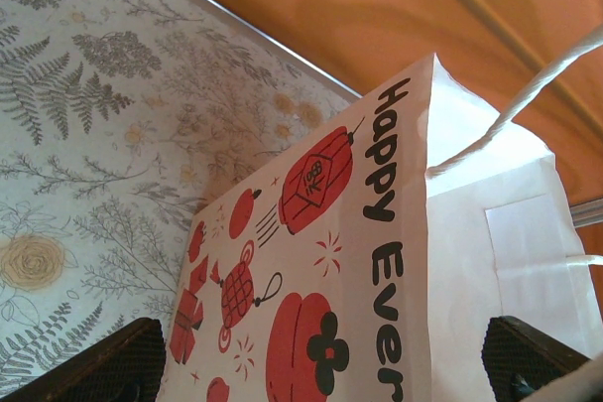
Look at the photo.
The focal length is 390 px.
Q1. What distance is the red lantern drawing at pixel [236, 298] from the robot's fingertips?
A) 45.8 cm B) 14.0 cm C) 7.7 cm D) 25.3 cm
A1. B)

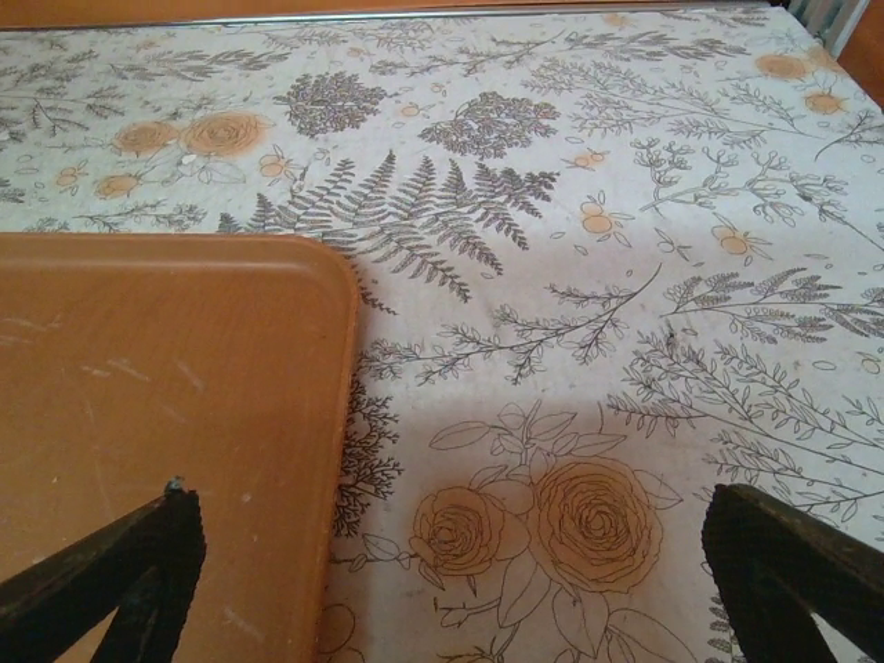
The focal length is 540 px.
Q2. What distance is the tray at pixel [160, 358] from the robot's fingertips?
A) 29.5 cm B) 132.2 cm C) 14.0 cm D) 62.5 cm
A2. C)

